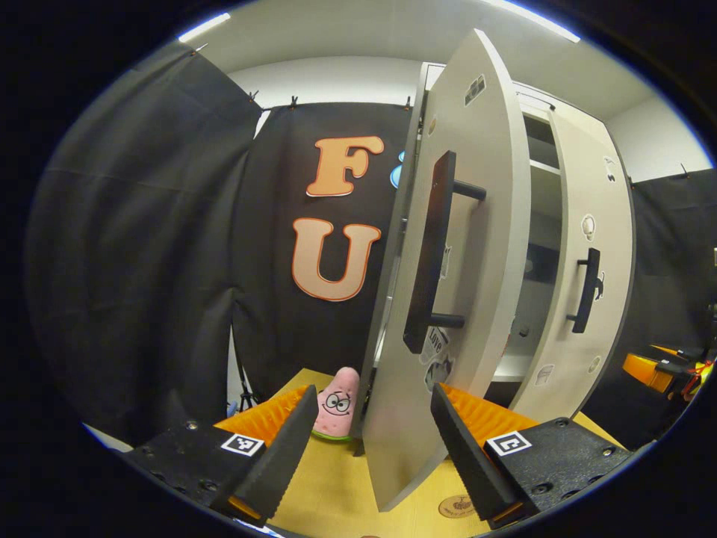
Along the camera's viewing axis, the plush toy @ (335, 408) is 0.453 metres out.
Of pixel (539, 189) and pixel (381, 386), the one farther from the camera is pixel (539, 189).
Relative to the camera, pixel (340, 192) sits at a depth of 0.830 metres.
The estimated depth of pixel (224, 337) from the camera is 0.759 metres.
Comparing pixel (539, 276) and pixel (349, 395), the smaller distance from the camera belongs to pixel (349, 395).
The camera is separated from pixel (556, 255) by 0.543 metres.
